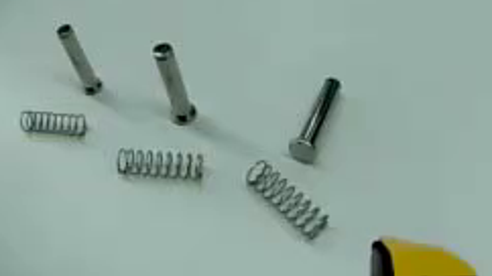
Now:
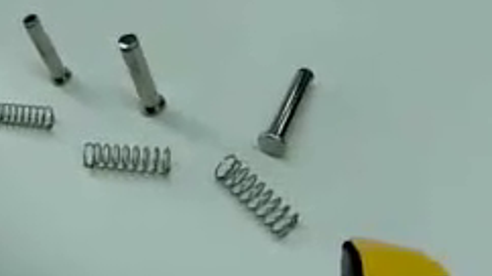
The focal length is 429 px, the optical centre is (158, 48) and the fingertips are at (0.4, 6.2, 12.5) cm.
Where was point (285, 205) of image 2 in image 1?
[315, 208]
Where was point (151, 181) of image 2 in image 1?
[184, 186]
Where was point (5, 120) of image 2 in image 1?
[36, 128]
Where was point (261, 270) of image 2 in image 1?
[289, 274]
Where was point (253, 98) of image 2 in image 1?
[281, 106]
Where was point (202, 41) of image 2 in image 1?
[231, 52]
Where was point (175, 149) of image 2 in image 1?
[207, 155]
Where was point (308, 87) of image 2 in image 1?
[335, 95]
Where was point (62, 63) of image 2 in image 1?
[93, 73]
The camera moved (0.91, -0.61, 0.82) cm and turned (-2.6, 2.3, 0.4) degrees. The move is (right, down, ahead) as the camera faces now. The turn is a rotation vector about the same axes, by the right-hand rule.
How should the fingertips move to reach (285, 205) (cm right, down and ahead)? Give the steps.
Same point in image 1: (315, 208)
Lens distortion: too large to triangulate
Depth ≈ 19.4 cm
Right of the camera ≈ 6.2 cm
Down from the camera ≈ 7.7 cm
From the fingertips = (right, down, depth) - fingertips = (6.2, 7.7, 19.4) - (0.4, 6.2, 12.5) = (5.8, 1.5, 6.9) cm
Between the fingers? no
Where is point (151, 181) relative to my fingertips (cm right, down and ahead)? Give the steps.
Same point in image 1: (184, 186)
Lens distortion: too large to triangulate
Depth ≈ 23.3 cm
Right of the camera ≈ -0.4 cm
Down from the camera ≈ 7.5 cm
From the fingertips = (right, down, depth) - fingertips = (-0.4, 7.5, 23.3) - (0.4, 6.2, 12.5) = (-0.8, 1.3, 10.8) cm
Between the fingers? no
